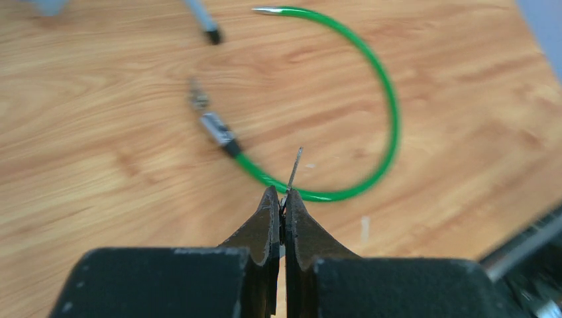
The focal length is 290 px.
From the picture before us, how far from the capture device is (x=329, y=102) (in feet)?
1.300

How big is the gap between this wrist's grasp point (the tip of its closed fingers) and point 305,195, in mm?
202

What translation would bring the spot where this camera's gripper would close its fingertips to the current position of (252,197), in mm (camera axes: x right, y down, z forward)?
(-37, 24, 184)

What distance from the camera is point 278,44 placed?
394 mm

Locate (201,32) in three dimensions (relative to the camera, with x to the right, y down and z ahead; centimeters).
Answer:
(-10.8, -16.6, 36.4)

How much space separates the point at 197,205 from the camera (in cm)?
31.3

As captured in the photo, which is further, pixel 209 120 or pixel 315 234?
pixel 209 120

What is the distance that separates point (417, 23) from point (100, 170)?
0.523 metres

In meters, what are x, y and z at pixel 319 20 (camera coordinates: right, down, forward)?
(0.050, -0.209, 0.421)

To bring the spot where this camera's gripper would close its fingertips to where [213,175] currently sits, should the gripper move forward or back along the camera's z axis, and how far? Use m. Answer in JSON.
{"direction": "forward", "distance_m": 0.177}

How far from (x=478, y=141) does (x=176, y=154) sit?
0.461 metres

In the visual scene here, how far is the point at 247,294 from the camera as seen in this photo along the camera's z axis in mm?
38

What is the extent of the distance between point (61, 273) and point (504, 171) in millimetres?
607

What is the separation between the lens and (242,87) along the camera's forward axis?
1.192 feet

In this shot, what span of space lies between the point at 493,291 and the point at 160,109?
0.346 m

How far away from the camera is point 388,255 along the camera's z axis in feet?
1.203

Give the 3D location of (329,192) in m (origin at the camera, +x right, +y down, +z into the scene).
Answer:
(0.055, 0.039, 0.363)

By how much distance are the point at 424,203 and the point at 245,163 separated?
0.259m

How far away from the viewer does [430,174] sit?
0.418m

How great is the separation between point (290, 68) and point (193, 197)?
8.37 inches

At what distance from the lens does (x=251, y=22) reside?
0.390 meters

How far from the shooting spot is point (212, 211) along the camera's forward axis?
316 millimetres

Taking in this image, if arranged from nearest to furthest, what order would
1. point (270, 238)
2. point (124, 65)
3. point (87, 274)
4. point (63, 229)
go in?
1. point (87, 274)
2. point (270, 238)
3. point (63, 229)
4. point (124, 65)

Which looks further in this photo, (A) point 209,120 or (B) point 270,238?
(A) point 209,120

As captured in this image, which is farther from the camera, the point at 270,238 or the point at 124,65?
the point at 124,65

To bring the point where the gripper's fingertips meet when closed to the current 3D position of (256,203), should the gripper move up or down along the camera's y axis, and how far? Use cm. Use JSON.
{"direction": "down", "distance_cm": 3.1}

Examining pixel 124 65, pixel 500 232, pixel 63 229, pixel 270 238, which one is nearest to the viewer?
pixel 270 238
